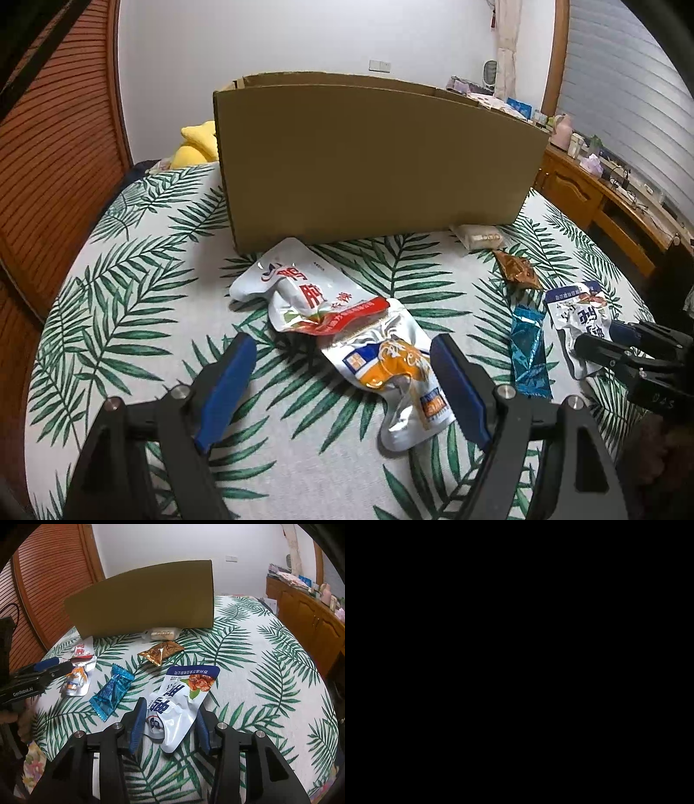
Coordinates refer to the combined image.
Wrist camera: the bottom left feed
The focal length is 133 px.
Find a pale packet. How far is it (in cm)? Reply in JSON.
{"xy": [161, 634], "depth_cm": 21.3}
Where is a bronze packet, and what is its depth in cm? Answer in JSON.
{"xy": [161, 651], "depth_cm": 17.0}
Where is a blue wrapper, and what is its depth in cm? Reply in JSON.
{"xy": [112, 690], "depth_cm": 14.1}
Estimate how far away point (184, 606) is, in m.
0.20
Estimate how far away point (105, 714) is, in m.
0.13
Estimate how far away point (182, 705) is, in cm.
10.8
